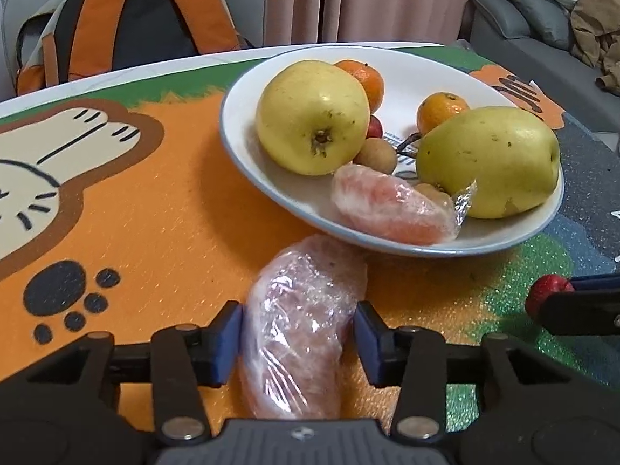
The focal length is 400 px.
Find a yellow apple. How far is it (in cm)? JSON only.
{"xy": [312, 109], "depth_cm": 18.2}
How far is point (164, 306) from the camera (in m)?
0.172
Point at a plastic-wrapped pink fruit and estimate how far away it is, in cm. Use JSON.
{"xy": [378, 204], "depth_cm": 15.9}
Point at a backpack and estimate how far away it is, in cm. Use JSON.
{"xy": [132, 14], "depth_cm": 50.7}
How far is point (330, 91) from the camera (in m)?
0.185
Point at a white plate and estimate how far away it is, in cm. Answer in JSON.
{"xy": [411, 78], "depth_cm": 29.1}
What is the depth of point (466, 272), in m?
0.198
